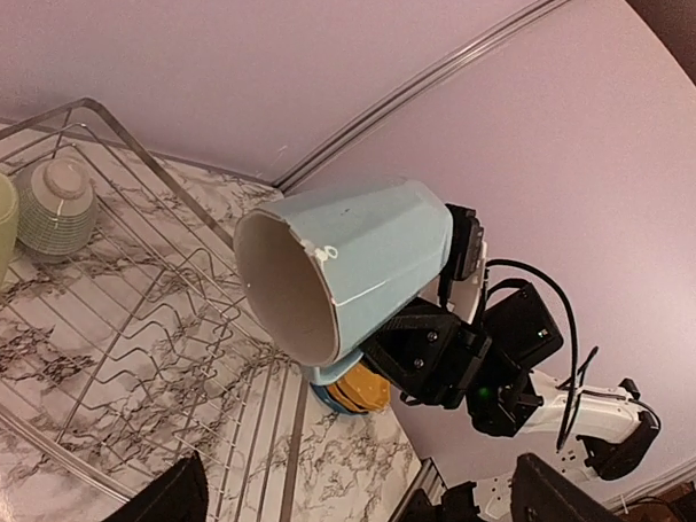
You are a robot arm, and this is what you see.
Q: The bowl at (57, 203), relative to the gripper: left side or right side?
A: Left.
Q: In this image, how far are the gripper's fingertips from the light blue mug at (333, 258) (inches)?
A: 3.4 in.
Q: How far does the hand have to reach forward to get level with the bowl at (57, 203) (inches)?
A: 8.9 in.
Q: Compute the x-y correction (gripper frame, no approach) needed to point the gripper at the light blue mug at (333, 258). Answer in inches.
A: 0.4 in left, 1.2 in up.
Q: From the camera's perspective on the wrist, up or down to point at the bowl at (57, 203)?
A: Up.
